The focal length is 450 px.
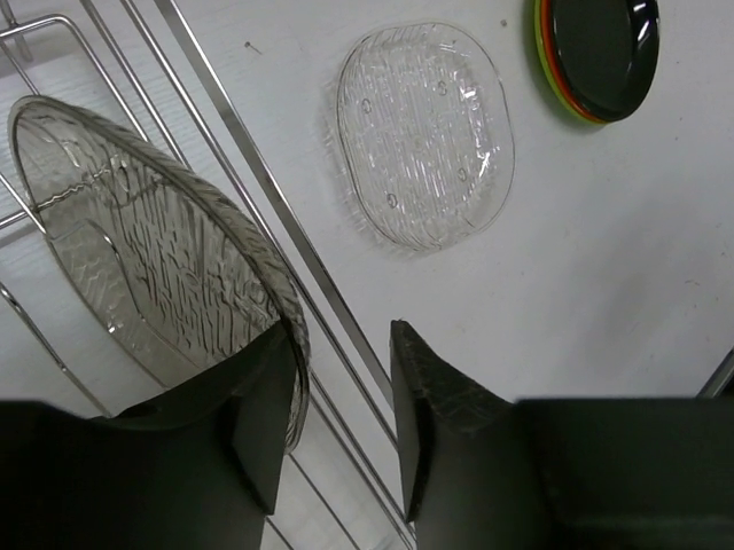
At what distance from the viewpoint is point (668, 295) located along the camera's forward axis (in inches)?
19.33

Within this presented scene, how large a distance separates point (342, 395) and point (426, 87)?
218mm

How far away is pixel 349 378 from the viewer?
299 mm

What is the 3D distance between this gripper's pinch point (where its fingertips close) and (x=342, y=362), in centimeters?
15.1

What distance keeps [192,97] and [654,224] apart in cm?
46.1

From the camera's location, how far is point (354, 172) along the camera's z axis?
0.289m

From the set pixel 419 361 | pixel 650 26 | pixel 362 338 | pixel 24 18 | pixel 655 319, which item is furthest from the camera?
pixel 655 319

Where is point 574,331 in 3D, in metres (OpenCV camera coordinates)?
(0.199, 0.048, 0.413)

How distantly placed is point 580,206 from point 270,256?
36.8 cm

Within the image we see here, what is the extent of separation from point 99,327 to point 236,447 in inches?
7.07

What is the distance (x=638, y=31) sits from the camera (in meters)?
0.390

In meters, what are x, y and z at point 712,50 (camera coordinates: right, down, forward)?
(0.394, -0.254, 0.496)

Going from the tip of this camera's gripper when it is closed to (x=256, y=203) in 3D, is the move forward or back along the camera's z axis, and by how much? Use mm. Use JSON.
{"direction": "forward", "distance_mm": 110}

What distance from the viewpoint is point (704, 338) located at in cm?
54.2

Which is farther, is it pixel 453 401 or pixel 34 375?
pixel 34 375

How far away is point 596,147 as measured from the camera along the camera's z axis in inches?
16.12

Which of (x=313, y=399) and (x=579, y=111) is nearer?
(x=313, y=399)

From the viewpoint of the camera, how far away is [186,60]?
23.4cm

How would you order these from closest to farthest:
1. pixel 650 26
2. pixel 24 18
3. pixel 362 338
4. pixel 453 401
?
1. pixel 453 401
2. pixel 24 18
3. pixel 362 338
4. pixel 650 26

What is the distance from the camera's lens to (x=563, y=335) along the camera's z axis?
0.407 metres

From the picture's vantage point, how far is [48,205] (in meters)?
0.185

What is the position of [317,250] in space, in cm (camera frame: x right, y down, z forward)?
(-2.6, -1.8, 28.0)

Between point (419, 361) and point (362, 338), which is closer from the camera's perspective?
point (419, 361)

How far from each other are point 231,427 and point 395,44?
288mm

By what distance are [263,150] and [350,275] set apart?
0.308 feet

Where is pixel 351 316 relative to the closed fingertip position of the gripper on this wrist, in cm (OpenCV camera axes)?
(0.1, 0.8, 14.7)

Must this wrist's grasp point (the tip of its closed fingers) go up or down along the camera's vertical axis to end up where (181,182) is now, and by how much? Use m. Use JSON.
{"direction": "up", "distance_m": 0.041}
